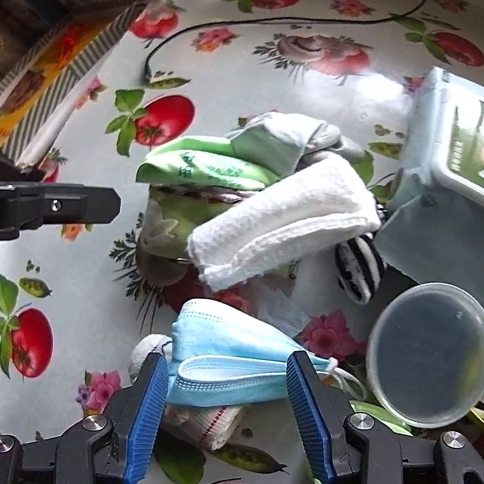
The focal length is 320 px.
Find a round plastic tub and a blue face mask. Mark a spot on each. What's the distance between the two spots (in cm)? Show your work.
Round plastic tub: at (432, 340), depth ≈ 13.0 cm
Blue face mask: at (229, 357), depth ≈ 15.5 cm
Offset across the image ≈ 9.9 cm
Depth offset = 15.5 − 13.0 = 2.5 cm
Total distance = √(offset across the image² + depth offset²) = √(9.9² + 2.5²) = 10.2 cm
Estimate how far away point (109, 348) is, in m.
0.24
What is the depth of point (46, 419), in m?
0.24
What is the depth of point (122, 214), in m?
0.27
